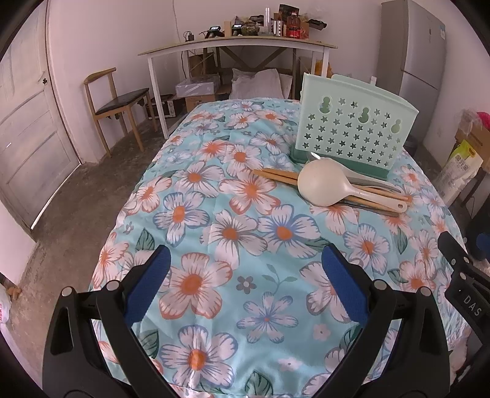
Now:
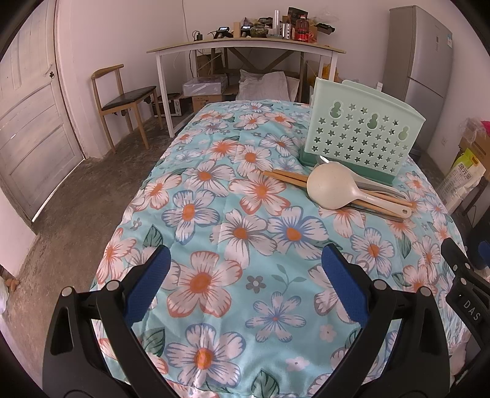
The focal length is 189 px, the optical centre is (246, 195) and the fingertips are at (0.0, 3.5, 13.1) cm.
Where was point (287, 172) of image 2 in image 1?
[277, 170]
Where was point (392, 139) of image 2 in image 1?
[384, 132]
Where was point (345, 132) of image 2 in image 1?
[336, 127]
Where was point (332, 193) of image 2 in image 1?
[323, 190]
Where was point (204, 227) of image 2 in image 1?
[194, 228]
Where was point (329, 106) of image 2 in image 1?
[318, 101]
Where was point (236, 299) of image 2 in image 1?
[227, 300]
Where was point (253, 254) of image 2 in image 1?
[243, 254]
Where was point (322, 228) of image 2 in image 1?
[313, 226]
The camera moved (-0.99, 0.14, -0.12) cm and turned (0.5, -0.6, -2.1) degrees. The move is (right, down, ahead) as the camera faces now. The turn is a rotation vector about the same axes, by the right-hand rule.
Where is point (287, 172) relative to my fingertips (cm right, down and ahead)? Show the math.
In image 1: (277, 170)
Lens distortion: small
Without the rotation = (277, 170) rotated by (-0.5, 0.6, 2.1) degrees = (280, 173)
Shift in x = 280 − 287 = -7 px, too small to triangulate
Estimated depth ≈ 24.5 cm
Right of the camera = (x − centre x) × depth / focal length = (287 − 246) × 24.5 / 189 = 5.3 cm
Down from the camera = (y − centre y) × depth / focal length = (172 − 195) × 24.5 / 189 = -3.0 cm
From the fingertips = (right, down, depth) − fingertips = (5.3, -3.0, 24.5) − (0.0, 3.5, 13.1) = (5.3, -6.5, 11.4) cm
Would the fingertips close on that exact spot? no
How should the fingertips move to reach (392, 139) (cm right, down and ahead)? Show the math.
In image 1: (384, 132)
Lens distortion: too large to triangulate
Estimated depth ≈ 21.3 cm
Right of the camera ≈ 22.2 cm
Down from the camera ≈ -8.5 cm
From the fingertips = (right, down, depth) − fingertips = (22.2, -8.5, 21.3) − (0.0, 3.5, 13.1) = (22.2, -12.0, 8.2) cm
Would the fingertips close on that exact spot? no
